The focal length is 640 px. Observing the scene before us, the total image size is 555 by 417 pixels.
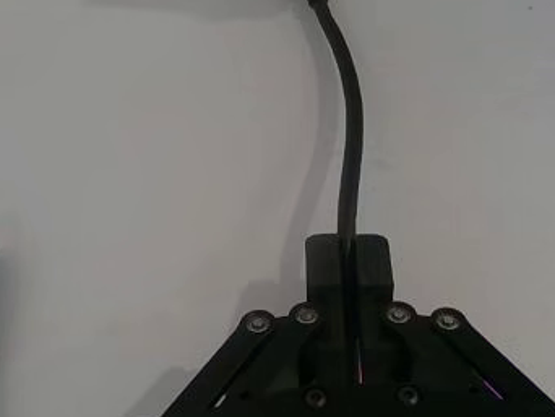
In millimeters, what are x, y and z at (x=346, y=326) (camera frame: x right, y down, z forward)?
(17, 28, 153)

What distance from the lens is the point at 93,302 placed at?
0.206 meters

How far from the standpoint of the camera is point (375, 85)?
22.6cm

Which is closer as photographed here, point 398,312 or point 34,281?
point 398,312

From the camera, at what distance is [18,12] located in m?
0.260

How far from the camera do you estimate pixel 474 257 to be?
19.7 centimetres

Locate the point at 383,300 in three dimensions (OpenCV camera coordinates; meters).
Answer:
(0.026, 0.023, 0.156)

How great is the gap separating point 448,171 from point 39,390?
0.477 ft

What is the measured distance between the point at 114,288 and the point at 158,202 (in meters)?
0.032

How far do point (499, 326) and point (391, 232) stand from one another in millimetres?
44

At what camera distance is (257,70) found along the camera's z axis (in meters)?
0.236

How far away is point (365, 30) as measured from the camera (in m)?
0.236

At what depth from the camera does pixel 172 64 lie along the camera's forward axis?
24.3 cm

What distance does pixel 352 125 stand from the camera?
20.1cm

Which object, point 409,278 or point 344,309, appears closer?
point 344,309

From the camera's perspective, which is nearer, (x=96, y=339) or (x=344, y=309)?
(x=344, y=309)

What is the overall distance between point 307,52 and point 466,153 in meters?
0.070
